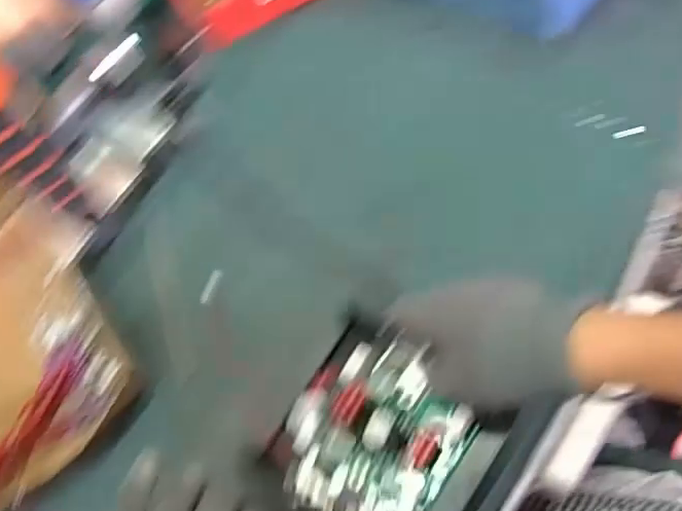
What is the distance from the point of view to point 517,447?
1.333ft

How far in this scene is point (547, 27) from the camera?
56.9 centimetres

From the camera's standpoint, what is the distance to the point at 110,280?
0.56 metres

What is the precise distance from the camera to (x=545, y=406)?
1.377 ft
